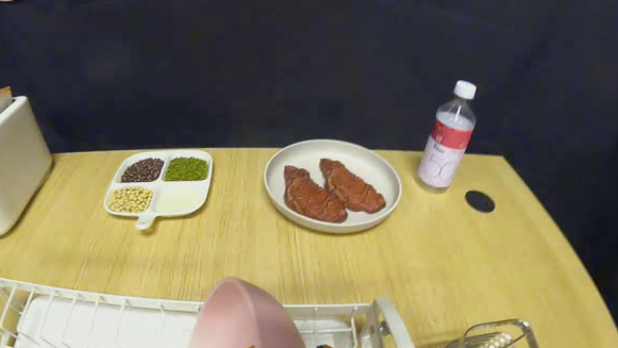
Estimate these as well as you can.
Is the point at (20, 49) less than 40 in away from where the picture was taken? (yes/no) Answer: yes
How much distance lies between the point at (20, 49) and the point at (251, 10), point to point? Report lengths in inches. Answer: My estimate is 19.6 in.
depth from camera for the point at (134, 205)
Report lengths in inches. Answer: That's 16.4 in.
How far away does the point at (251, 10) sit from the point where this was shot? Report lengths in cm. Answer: I'd estimate 50.5 cm.
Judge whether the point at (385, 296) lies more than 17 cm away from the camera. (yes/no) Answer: yes
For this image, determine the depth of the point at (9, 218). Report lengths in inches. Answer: Estimated at 13.8 in.
